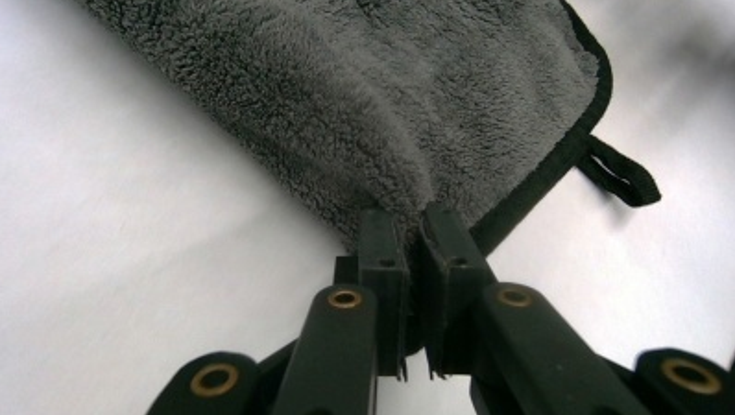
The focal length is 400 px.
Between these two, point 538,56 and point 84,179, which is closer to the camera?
point 84,179

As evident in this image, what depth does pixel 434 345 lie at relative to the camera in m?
0.081

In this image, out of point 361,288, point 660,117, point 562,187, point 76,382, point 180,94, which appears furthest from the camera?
point 660,117

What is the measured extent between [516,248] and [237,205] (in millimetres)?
98

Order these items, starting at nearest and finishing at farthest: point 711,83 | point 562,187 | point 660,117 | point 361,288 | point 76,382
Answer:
point 361,288 < point 76,382 < point 562,187 < point 660,117 < point 711,83

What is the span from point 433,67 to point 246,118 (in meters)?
0.075

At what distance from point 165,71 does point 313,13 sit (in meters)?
0.047

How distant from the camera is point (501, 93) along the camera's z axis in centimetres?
15.3

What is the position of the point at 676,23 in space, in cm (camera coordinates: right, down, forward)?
(18.4, -11.0, 24.0)

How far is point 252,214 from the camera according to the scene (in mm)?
120

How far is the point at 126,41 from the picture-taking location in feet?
0.389

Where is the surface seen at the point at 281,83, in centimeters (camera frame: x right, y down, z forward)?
(-2.2, -3.1, 10.1)

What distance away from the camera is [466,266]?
2.97 inches

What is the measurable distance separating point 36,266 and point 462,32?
0.522 feet

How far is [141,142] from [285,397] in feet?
0.322

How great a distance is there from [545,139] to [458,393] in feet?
0.325

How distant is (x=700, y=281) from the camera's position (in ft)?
0.555

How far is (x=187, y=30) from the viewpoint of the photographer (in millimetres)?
99

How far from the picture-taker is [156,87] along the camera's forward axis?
0.411ft

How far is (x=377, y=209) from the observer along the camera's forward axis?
4.07 inches

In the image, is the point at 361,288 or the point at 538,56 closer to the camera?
the point at 361,288

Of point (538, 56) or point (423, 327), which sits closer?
point (423, 327)

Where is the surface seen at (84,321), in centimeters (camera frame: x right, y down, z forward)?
(-7.0, 2.8, 9.7)
